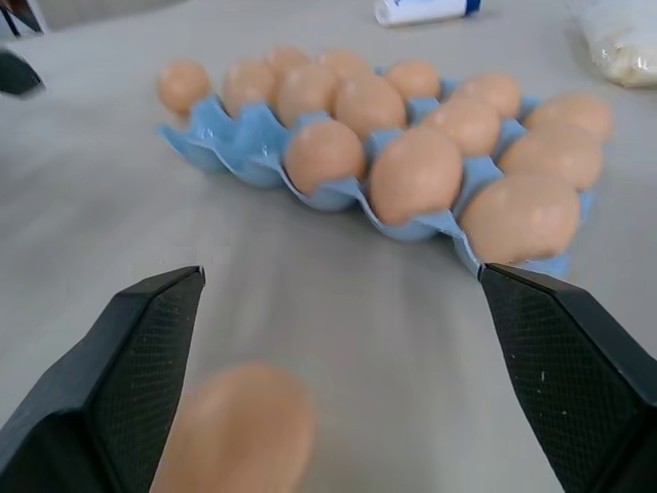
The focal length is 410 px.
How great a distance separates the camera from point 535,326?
78 millimetres

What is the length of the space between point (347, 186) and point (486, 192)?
62mm

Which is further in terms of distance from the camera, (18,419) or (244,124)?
(244,124)

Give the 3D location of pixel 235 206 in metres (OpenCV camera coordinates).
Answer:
(-0.052, -0.023, 0.243)

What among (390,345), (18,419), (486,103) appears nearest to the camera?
(18,419)

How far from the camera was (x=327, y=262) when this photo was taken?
201 mm

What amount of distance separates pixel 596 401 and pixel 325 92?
228 millimetres

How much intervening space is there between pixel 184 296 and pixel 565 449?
3.12 inches

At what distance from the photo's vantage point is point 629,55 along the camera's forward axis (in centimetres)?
33.8

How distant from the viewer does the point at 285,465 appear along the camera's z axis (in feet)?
0.35

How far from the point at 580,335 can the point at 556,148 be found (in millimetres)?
158

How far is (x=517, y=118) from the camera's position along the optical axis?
24.1 centimetres

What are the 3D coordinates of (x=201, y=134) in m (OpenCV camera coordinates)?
(-0.079, -0.074, 0.267)

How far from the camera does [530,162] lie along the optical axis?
193 mm

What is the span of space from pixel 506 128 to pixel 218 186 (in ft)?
0.57

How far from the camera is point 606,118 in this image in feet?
0.72

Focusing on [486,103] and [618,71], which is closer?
[486,103]

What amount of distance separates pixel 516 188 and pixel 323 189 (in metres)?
0.09

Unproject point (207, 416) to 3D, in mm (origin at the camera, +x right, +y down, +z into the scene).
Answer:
(-31, 46, 108)

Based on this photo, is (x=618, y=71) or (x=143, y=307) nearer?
(x=143, y=307)

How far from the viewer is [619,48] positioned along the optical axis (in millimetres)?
350

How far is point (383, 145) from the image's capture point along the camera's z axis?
8.20 inches

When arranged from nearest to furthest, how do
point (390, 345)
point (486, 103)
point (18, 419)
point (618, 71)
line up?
point (18, 419)
point (390, 345)
point (486, 103)
point (618, 71)
